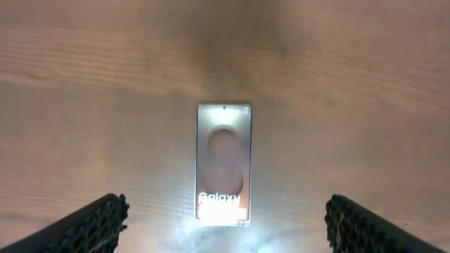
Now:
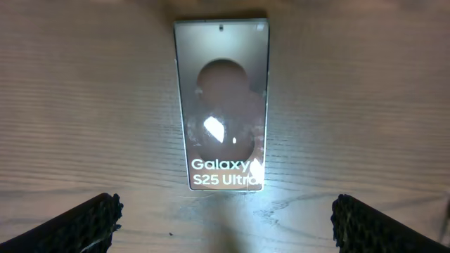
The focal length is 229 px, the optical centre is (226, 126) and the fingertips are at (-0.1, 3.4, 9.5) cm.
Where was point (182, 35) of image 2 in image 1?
[201, 111]
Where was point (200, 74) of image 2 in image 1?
[209, 137]
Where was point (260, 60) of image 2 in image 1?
[246, 129]
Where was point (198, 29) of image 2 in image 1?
[211, 109]
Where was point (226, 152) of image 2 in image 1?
[223, 188]
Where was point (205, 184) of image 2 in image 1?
[207, 214]
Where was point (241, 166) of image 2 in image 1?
[234, 199]
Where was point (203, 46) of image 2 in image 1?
[213, 118]
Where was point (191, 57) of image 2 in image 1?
[205, 125]
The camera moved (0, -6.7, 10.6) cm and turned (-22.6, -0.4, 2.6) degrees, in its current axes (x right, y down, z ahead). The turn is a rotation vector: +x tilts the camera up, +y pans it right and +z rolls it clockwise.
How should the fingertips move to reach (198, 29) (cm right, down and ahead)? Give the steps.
Match in image 1: (211, 109)
Lens distortion: small
Without the rotation = (211, 109) rotated by (22.6, 0.4, -2.6) degrees = (208, 11)
Parallax in y = 11 - 29 = -18 px
Pixels from centre = 11 - 126 = -115 px
Depth = (focal length * move down - pixels from centre * move ahead) / parallax = (229 * (-6.7) - (-115) * 10.6) / (-18) = (-1534.3 - (-1219)) / (-18) = -315.3 / (-18) = 17.5 cm
Right of the camera = (x - centre x) * depth / focal length = (198 - 226) * 17.5 / 229 = -2.1 cm
Down from the camera = (y - centre y) * depth / focal length = (29 - 126) * 17.5 / 229 = -7.4 cm
Offset = (right, down, depth) - fingertips = (-2.1, -7.4, 17.5) - (-0.1, 3.4, 9.5) = (-2.0, -10.8, 8.0) cm
Is that point where the fingertips would close? no
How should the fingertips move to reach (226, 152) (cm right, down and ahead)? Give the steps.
Match in image 1: (223, 188)
Lens distortion: small
Without the rotation = (223, 188) rotated by (22.6, 0.4, -2.6) degrees = (225, 96)
Parallax in y = 96 - 152 = -56 px
Pixels from centre = 96 - 126 = -30 px
Depth = (focal length * move down - pixels from centre * move ahead) / parallax = (229 * (-6.7) - (-30) * 10.6) / (-56) = (-1534.3 - (-318)) / (-56) = -1216.3 / (-56) = 21.7 cm
Right of the camera = (x - centre x) * depth / focal length = (226 - 226) * 21.7 / 229 = 0.0 cm
Down from the camera = (y - centre y) * depth / focal length = (152 - 126) * 21.7 / 229 = 2.5 cm
Offset = (right, down, depth) - fingertips = (0.0, 2.5, 21.7) - (-0.1, 3.4, 9.5) = (0.1, -0.9, 12.2) cm
Is that point where the fingertips would close? no
